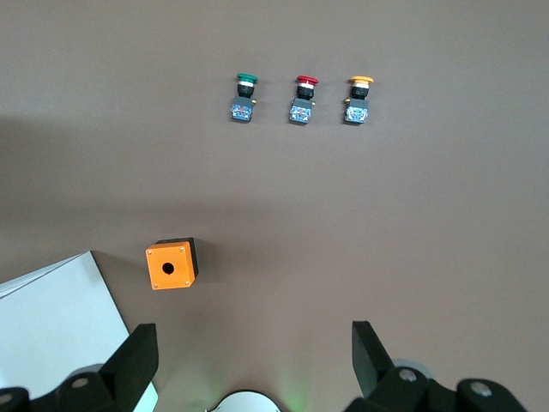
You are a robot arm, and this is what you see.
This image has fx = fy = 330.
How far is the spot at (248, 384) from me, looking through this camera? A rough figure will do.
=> 70 centimetres
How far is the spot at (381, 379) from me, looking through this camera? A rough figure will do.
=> 11 centimetres
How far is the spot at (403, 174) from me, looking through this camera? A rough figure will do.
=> 62 centimetres
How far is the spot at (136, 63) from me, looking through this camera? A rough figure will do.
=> 60 centimetres
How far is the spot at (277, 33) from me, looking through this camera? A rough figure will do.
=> 58 centimetres
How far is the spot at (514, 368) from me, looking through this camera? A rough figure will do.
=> 68 centimetres
